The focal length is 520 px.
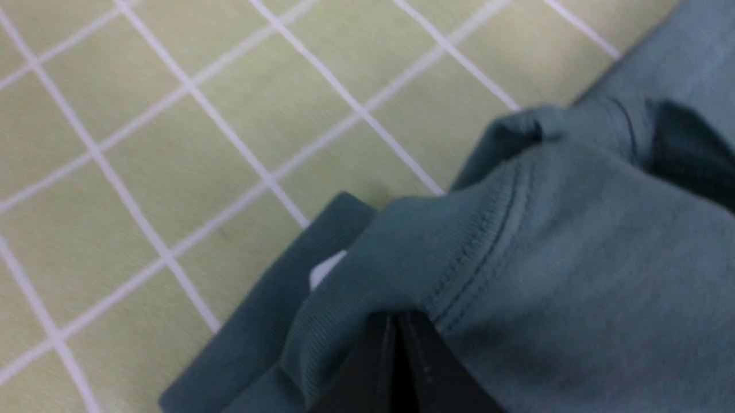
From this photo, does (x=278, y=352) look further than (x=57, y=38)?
No

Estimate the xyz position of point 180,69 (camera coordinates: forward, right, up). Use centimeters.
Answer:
(20.7, -7.9, 5.8)

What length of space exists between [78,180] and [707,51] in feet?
0.712

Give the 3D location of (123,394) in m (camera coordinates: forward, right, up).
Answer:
(0.153, -0.075, -0.052)

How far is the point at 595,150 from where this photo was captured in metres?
0.119

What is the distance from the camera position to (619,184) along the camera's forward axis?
11.5cm

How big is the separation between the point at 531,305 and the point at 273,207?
0.321ft

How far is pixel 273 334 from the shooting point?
0.148m

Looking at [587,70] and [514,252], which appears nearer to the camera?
[514,252]

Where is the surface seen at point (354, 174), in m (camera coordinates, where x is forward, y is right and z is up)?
(0.180, -0.008, 0.014)

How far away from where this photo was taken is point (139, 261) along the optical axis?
0.172m

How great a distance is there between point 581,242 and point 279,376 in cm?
7.9

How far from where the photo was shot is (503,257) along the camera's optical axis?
0.109m

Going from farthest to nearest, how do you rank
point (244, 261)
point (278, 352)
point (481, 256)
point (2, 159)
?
point (2, 159) → point (244, 261) → point (278, 352) → point (481, 256)

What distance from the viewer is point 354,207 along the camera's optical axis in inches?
6.29

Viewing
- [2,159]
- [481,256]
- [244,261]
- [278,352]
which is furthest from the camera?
[2,159]

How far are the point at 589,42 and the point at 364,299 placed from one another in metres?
0.144

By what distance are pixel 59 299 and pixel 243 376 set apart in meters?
0.071

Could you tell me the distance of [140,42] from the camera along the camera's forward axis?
215 millimetres

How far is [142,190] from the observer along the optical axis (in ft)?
0.603

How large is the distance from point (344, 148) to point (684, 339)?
119 millimetres

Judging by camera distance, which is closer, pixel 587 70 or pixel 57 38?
pixel 587 70

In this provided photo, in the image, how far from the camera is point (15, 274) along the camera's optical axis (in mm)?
173
